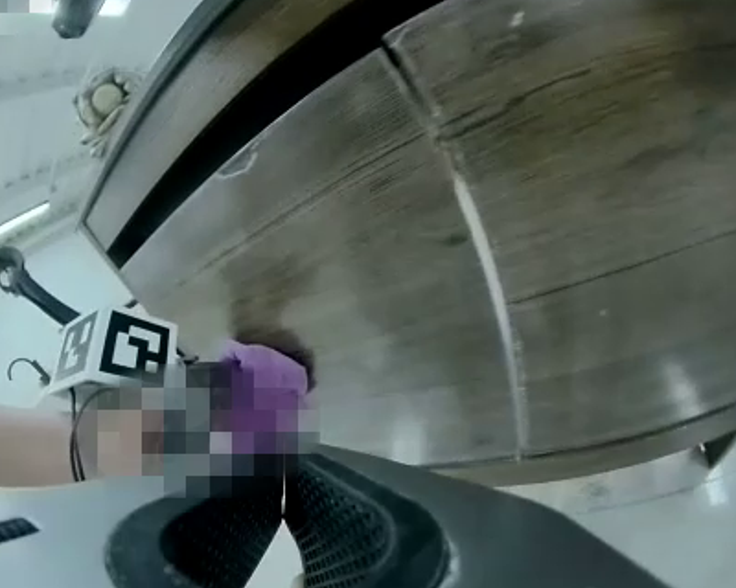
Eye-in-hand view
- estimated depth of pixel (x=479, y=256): 0.205 meters
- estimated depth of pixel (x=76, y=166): 2.324 meters
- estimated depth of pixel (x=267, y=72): 0.147 meters
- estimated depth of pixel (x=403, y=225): 0.200 meters
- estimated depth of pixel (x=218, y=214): 0.210 meters
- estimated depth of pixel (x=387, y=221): 0.200 meters
